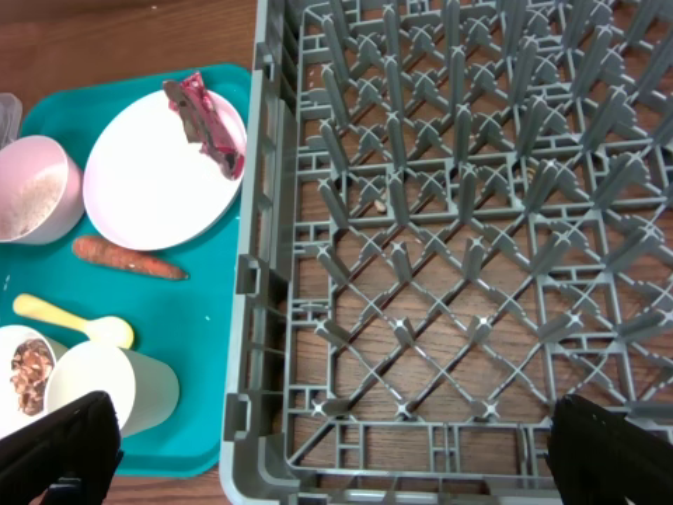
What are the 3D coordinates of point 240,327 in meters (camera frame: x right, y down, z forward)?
(-0.065, 0.051, 0.307)

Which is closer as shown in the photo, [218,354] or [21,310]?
[218,354]

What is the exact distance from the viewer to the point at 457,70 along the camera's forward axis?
37.4 centimetres

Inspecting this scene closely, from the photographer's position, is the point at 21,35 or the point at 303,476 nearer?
the point at 303,476

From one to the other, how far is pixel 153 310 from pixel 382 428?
241mm

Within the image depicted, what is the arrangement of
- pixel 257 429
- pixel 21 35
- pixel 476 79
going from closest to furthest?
pixel 257 429
pixel 476 79
pixel 21 35

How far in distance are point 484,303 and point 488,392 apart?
0.226 feet

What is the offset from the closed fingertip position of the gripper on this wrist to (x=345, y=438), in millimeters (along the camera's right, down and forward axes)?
(8, 111, 261)

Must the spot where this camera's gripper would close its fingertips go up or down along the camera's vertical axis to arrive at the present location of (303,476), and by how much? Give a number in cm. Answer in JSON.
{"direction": "down", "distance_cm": 13.5}

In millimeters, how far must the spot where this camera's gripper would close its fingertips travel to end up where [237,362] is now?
217

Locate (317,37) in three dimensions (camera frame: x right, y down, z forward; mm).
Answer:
(-20, -222, 466)

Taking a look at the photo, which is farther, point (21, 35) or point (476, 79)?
point (21, 35)

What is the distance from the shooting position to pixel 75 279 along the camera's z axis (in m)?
0.467

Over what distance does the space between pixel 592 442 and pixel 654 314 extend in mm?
235

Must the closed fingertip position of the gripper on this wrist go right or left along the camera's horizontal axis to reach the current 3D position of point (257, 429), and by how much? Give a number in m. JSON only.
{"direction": "left", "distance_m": 0.054}

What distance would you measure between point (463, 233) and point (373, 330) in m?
0.113

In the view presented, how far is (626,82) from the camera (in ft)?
1.261

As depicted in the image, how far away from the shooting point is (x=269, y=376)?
0.352m

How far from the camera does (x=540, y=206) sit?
364 millimetres

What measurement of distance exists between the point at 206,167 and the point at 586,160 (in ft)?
1.165

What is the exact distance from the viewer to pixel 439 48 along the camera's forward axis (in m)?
0.448

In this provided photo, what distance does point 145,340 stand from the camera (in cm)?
42.9

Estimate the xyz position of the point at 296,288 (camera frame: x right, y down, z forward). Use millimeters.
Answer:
(-35, 32, 403)

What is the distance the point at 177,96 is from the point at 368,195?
237mm

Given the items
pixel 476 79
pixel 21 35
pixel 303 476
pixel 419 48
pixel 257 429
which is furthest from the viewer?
pixel 21 35

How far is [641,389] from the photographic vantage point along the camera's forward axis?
32.4cm

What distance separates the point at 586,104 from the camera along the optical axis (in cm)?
39.0
